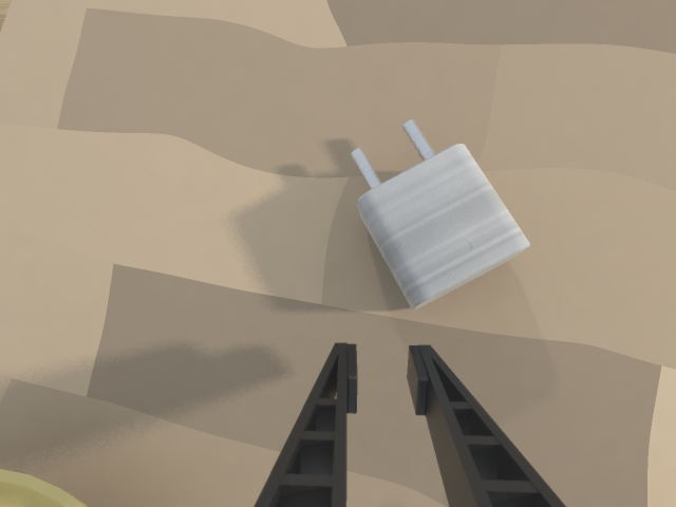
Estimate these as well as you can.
### Which is the more faraway one, point (425, 262) or point (240, 32)?
point (240, 32)

### Depth-wise, point (89, 101) or the charger near (436, 221): which comes first?
the charger near (436, 221)

### Compare the depth of point (419, 261) and point (100, 398); which is closer to the camera?
point (419, 261)

### camera to point (110, 117) distance pls
Answer in mm.
~164 mm

### the camera and point (171, 188) less than 73 mm apart? Reply YES or NO.
NO

